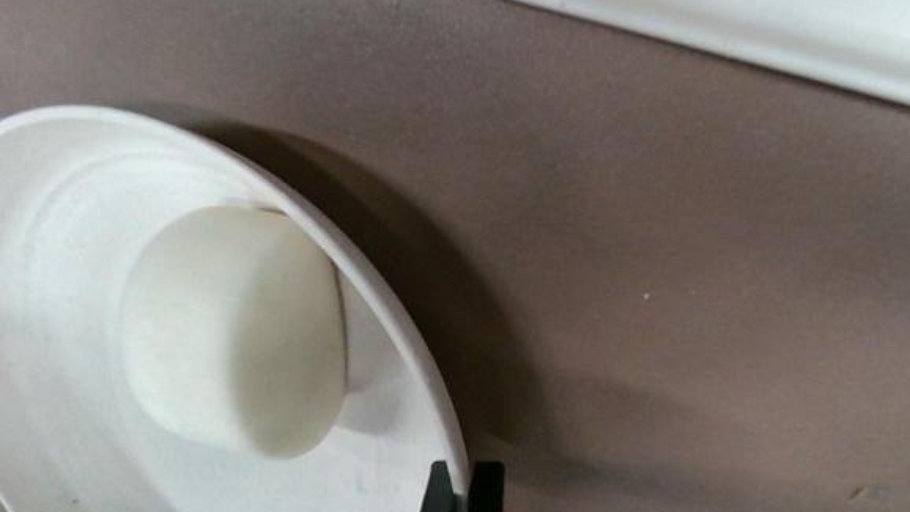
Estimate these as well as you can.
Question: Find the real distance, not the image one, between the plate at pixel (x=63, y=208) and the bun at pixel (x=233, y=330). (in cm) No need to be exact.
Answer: Around 9 centimetres.

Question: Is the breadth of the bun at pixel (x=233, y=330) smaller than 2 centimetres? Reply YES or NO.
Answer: NO

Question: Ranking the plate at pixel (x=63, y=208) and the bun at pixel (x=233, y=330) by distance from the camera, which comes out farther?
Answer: I'd go with the plate.

